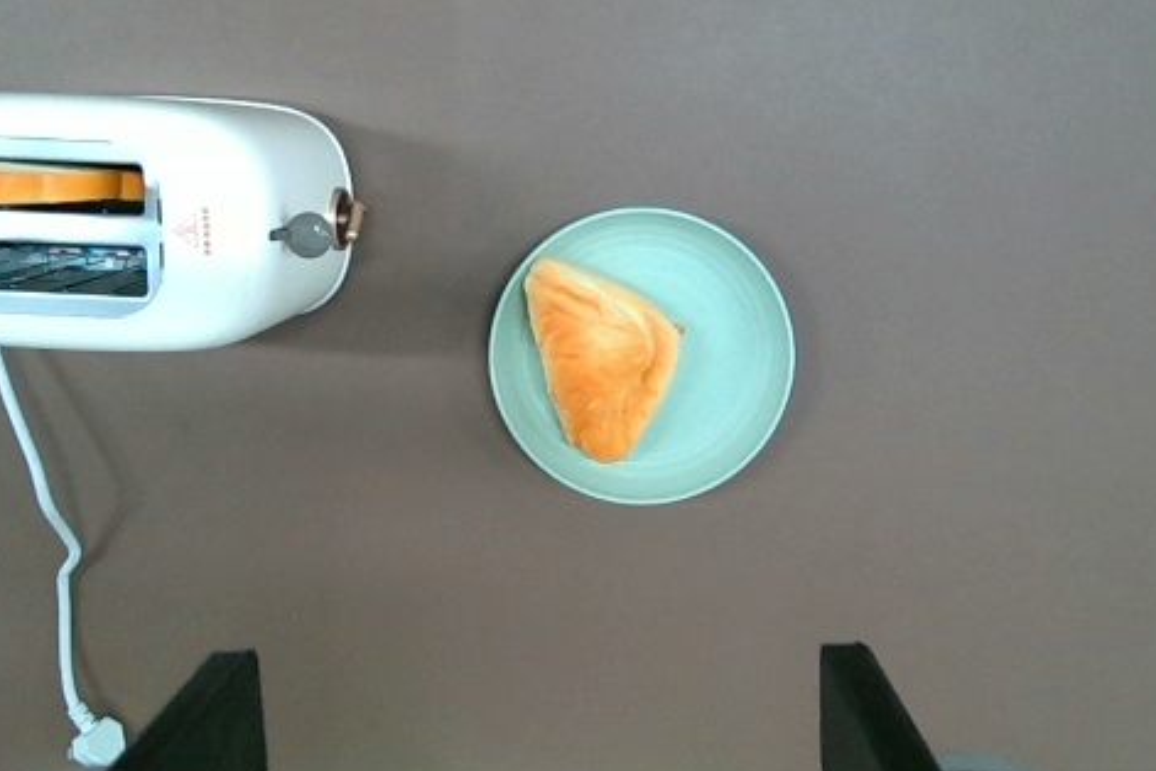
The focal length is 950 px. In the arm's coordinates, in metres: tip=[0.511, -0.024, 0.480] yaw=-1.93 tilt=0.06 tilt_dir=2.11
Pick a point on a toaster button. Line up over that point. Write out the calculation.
Toaster button: at (310, 236)
Where the gripper would land: (625, 266)
Gap right in the image ~ -0.160 m
Gap up in the image ~ 0.035 m
Image right, in the arm's axes = (cos(yaw), sin(yaw)) = (cos(-1.93), sin(-1.93)) = (-0.352, -0.936)
Image up, in the arm's axes = (-sin(yaw), cos(yaw)) = (0.936, -0.352)
Move = gap right * image right + gap up * image up = -0.160 * (-0.352, -0.936) + 0.035 * (0.936, -0.352) = (0.089, 0.137) m
New position = tip + move = (0.511, -0.024) + (0.089, 0.137) = (0.600, 0.113) m
Distance to move = sqrt(0.089**2 + 0.137**2) = 0.163 m
Lined up before moving (within 0.02 m)? 0.163 >= 0.02, so no
